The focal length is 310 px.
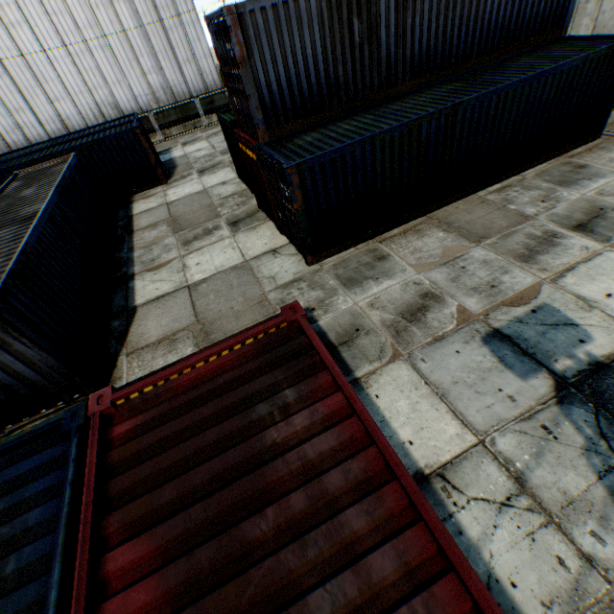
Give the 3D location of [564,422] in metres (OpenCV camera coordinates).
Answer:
(4.23, 1.90, 5.05)

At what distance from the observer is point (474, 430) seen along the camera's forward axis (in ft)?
17.2

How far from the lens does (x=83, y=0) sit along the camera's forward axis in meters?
21.9

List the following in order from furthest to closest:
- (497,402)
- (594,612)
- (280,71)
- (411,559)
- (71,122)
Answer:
(71,122)
(280,71)
(497,402)
(594,612)
(411,559)

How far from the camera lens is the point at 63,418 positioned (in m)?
3.31

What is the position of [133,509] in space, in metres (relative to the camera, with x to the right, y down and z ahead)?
(-1.47, 1.73, 2.61)

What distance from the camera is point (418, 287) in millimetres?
7891

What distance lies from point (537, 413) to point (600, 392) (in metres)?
1.14

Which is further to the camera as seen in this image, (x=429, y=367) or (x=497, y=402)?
(x=429, y=367)

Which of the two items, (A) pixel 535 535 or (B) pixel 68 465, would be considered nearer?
(B) pixel 68 465

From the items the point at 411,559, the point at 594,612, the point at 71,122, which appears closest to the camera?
the point at 411,559

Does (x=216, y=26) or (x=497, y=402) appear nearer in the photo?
(x=497, y=402)

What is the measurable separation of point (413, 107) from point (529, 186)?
476cm

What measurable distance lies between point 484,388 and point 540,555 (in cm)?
245

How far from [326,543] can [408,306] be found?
6.04 meters

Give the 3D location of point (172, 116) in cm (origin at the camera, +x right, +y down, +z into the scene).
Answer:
(-1164, -1645, 2652)

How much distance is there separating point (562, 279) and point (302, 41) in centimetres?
892

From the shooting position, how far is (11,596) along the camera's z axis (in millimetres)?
2342

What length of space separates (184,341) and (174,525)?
20.3ft

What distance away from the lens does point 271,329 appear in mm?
3744

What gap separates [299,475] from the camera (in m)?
2.57

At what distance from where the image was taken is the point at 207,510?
249 centimetres

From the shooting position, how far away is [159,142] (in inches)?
990
